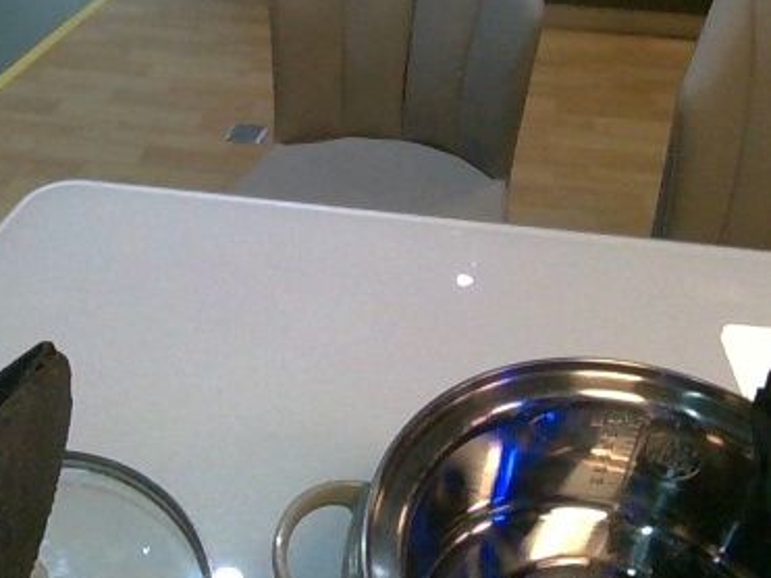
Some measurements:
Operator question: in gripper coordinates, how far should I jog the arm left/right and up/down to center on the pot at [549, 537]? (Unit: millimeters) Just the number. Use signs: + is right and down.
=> [103, 290]
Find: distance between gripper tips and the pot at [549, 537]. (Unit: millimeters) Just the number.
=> 370
